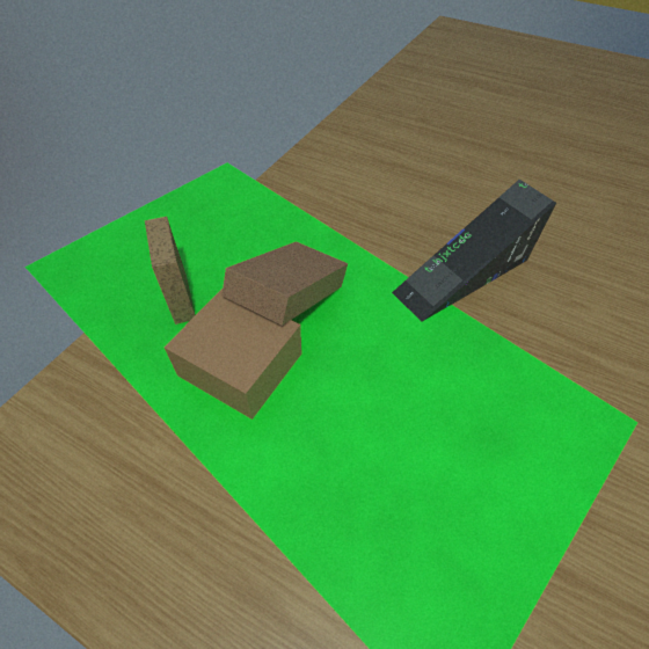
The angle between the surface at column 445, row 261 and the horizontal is 26°.
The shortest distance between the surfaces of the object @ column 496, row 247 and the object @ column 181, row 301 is 0.21 metres.
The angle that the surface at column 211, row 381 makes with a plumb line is 0°.
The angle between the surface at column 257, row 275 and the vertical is 65°.
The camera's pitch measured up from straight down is 38°.
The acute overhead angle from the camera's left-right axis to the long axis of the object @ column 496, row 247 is 34°.
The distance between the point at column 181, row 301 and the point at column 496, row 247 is 0.32 metres.
